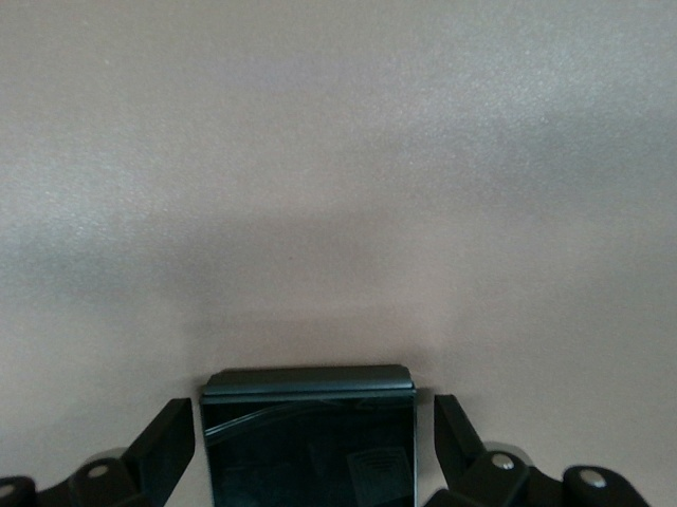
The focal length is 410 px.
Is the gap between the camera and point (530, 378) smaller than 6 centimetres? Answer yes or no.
No
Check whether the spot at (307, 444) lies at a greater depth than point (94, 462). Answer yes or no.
Yes
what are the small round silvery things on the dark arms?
they look like screws or bolts on the gripper's fingers.
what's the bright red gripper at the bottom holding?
the gripper isn't red, it's black, with a dark glossy item between its fingers.
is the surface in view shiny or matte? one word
shiny
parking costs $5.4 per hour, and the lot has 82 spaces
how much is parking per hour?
$5.4 per hour
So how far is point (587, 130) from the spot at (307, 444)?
13.9 centimetres
